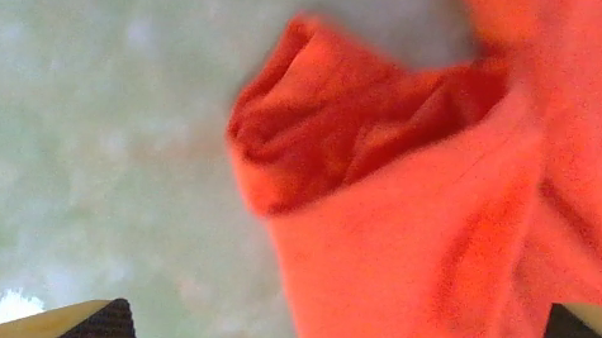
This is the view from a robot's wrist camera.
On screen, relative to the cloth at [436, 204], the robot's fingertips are lower.
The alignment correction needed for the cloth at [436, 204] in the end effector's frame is 3 cm right and 3 cm down.
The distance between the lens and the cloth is 17 cm.
